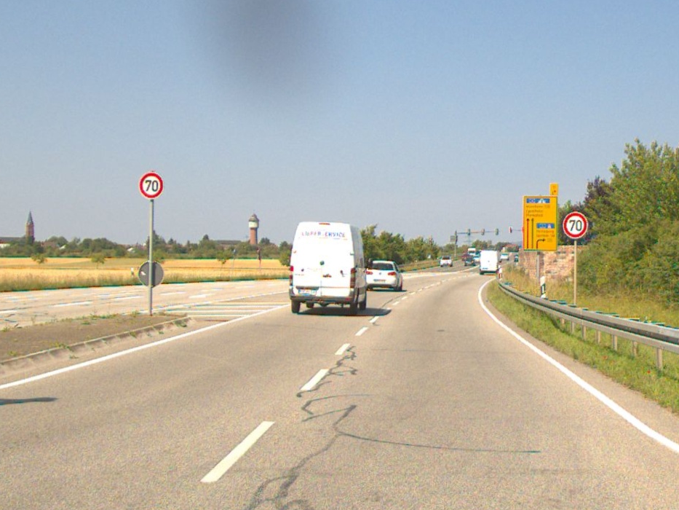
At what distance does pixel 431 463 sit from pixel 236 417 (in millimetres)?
3183

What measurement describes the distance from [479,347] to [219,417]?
37.0 feet

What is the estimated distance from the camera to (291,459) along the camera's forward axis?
30.2 ft

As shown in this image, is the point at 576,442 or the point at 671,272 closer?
the point at 576,442

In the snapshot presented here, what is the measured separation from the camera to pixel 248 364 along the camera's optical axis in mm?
18007

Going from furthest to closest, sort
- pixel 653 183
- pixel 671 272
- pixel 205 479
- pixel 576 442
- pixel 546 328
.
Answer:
pixel 653 183 > pixel 671 272 > pixel 546 328 > pixel 576 442 > pixel 205 479

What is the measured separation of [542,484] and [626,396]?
19.6 feet

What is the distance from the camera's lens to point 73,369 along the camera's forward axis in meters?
16.7

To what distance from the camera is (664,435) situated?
414 inches

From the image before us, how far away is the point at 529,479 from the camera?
27.6 feet

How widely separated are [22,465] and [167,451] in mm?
1141

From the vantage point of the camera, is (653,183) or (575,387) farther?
(653,183)

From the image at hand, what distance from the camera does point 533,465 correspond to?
896cm

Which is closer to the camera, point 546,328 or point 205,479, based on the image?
point 205,479

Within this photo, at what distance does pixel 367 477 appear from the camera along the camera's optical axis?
8.60 meters

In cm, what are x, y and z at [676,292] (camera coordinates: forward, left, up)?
(3411, -1000, -106)

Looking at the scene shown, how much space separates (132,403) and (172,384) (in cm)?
211

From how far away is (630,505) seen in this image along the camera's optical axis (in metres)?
7.56

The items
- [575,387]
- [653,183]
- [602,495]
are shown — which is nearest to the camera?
[602,495]

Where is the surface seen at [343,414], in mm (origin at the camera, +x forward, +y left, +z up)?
(12067, -51, -1545)

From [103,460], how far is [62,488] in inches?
44.9

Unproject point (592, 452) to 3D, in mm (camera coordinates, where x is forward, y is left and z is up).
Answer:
(9679, -2116, -1574)

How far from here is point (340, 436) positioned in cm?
1072
